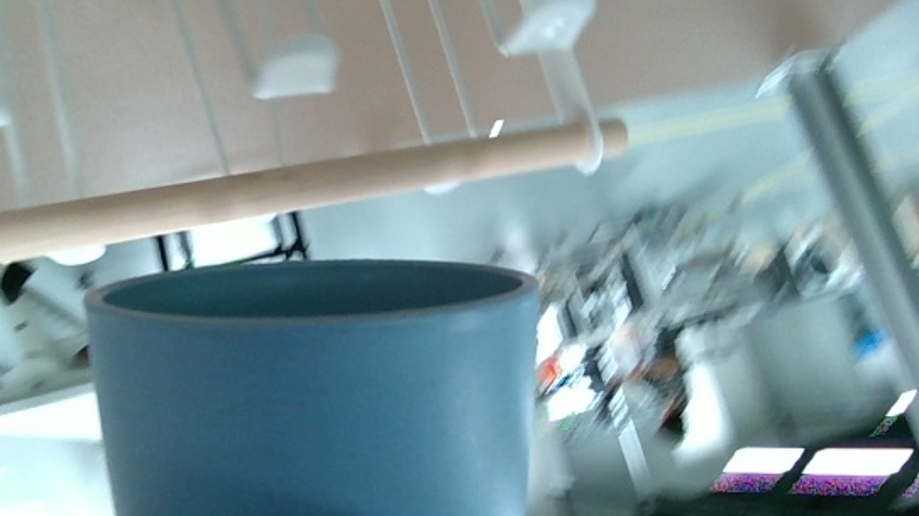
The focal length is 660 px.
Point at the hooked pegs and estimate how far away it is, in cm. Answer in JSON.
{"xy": [297, 63], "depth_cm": 22.8}
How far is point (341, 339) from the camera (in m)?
0.08
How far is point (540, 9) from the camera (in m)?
0.20
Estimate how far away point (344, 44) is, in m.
0.43
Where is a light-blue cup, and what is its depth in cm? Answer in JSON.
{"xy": [317, 477], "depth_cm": 8.4}
